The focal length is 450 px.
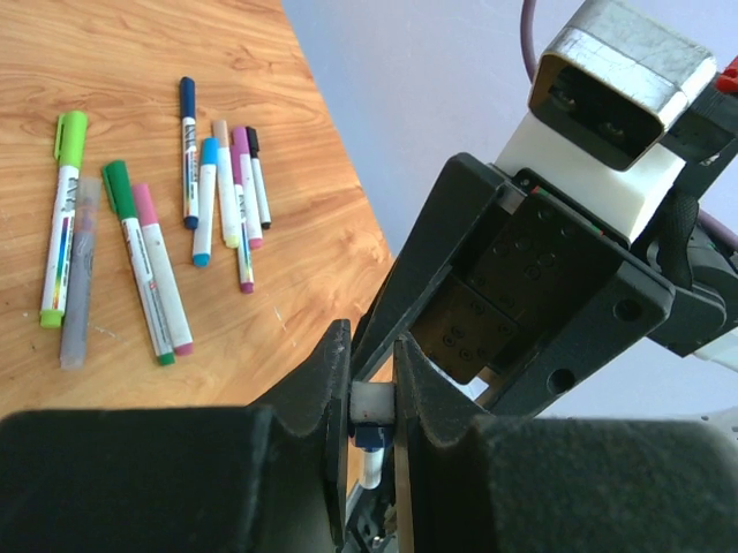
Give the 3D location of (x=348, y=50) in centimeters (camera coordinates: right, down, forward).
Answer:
(-3.9, -33.3, 64.6)

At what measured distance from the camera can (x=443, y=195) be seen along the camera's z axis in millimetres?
162

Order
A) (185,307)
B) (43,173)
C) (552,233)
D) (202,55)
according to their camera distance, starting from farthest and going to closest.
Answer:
(202,55)
(185,307)
(43,173)
(552,233)

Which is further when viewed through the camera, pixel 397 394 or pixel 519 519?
pixel 397 394

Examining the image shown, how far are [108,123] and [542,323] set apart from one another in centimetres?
31.5

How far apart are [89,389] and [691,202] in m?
0.329

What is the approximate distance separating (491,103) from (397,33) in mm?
163

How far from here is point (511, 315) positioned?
0.178 metres

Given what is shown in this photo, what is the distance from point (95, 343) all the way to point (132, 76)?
21.4cm

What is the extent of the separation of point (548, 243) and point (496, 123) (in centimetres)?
51.2

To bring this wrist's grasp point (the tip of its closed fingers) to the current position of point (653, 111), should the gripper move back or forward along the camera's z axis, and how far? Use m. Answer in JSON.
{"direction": "back", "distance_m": 0.030}

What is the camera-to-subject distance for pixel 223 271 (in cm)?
36.6

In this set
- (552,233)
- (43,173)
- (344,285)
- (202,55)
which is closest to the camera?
(552,233)

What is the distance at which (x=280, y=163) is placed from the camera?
487mm

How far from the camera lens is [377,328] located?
167 millimetres

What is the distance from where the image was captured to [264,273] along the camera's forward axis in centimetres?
41.0

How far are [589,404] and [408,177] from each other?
1.478ft

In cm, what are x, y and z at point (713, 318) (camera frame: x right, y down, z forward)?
(16.4, 1.8, 21.6)

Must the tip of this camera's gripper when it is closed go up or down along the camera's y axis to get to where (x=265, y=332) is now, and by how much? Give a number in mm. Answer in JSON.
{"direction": "down", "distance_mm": 26}

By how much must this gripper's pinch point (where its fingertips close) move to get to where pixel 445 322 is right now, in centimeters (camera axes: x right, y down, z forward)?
(3.0, -0.1, 4.3)

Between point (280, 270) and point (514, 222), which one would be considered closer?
point (514, 222)

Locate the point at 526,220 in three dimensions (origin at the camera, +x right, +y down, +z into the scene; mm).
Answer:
(54, -21, 160)

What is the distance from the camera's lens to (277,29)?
57.5 centimetres

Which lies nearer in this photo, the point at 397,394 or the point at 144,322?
the point at 397,394

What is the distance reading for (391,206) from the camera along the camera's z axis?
69.8 cm

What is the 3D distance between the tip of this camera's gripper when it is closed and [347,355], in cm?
3.2

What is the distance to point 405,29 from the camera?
61.5 centimetres
